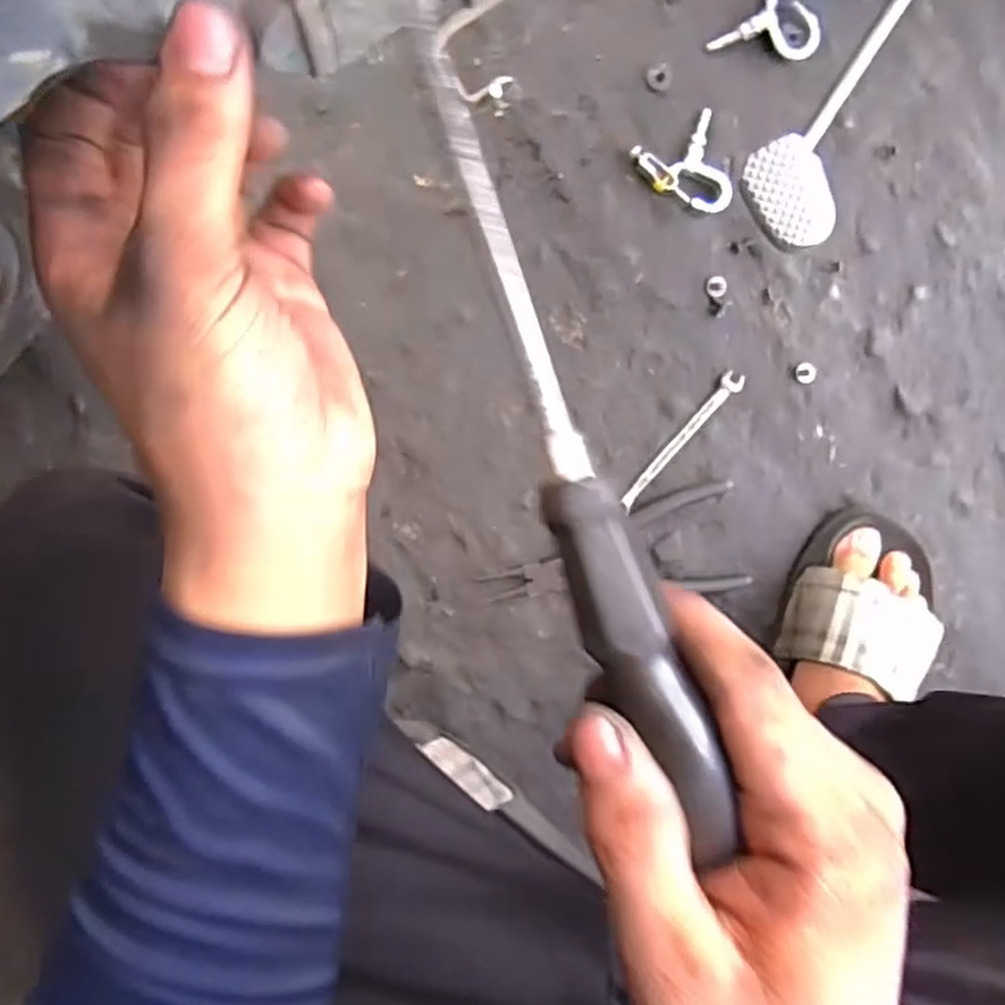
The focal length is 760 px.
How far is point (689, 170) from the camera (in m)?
0.557
